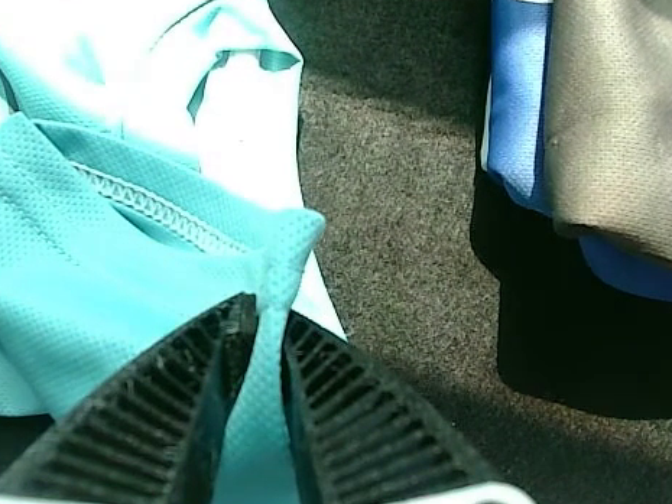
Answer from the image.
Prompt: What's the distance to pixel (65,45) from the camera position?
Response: Around 18.5 centimetres.

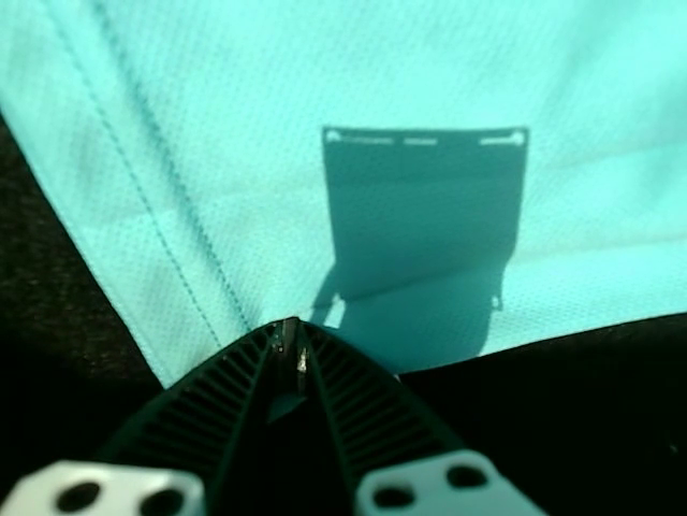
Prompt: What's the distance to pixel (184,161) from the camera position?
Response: Around 10.6 centimetres.

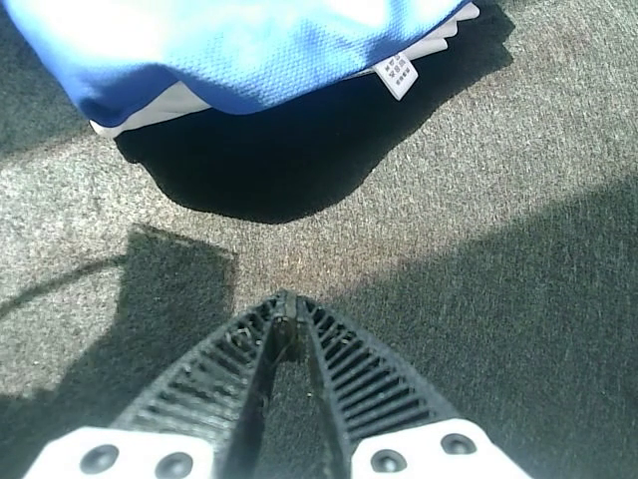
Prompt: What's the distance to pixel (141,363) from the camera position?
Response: Around 15.5 centimetres.

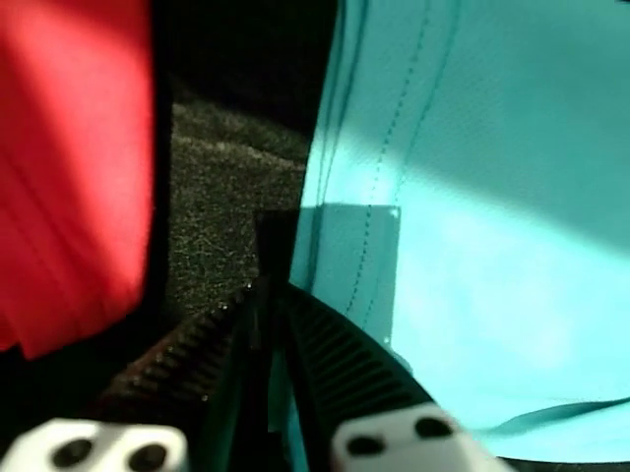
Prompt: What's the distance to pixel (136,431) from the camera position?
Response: Around 7.4 centimetres.

